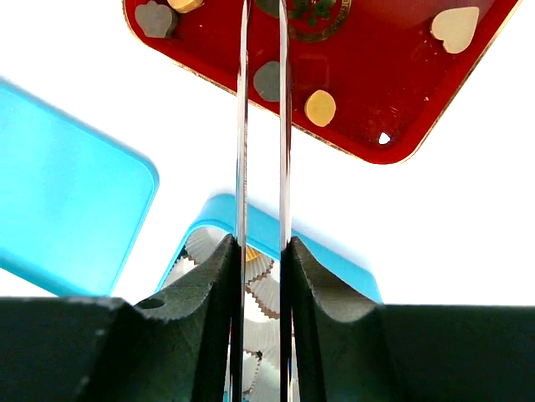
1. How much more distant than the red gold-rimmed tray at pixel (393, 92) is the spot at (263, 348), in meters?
0.073
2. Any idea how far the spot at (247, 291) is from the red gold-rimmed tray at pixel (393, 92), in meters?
0.202
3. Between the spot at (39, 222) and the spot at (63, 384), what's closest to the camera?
spot at (63, 384)
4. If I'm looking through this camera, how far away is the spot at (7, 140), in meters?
0.294
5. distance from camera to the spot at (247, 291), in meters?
0.290
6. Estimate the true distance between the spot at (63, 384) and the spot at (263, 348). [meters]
0.319
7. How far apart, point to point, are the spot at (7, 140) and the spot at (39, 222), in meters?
0.082
